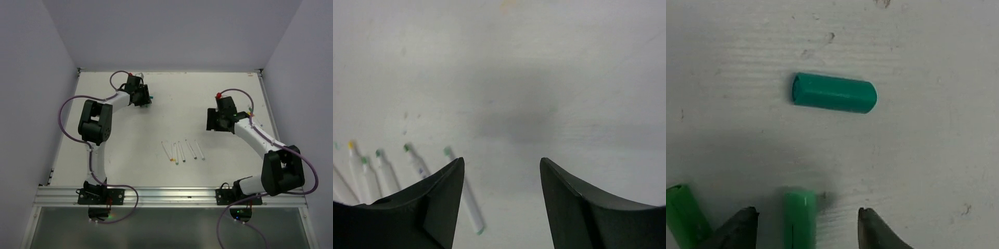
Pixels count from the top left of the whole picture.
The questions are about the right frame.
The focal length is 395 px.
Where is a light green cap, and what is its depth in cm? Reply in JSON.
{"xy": [798, 230], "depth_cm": 15.0}
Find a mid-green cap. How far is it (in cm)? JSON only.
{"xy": [685, 216], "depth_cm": 13.6}
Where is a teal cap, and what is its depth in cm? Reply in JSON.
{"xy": [833, 94], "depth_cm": 14.5}
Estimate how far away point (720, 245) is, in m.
0.104
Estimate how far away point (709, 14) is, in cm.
13.3
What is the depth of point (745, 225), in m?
0.123
